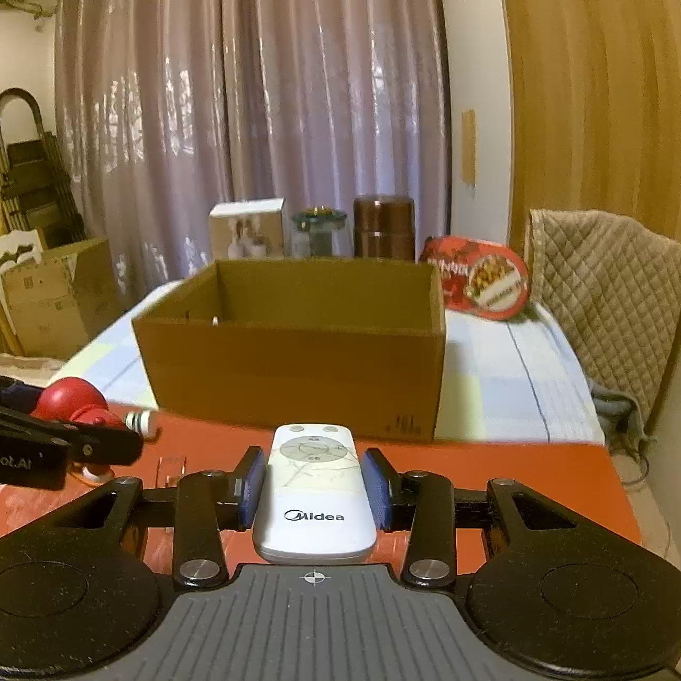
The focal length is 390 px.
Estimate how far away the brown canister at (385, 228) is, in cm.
66.7
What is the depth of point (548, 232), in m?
0.60
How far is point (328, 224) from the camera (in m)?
0.65
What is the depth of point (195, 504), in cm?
7.8
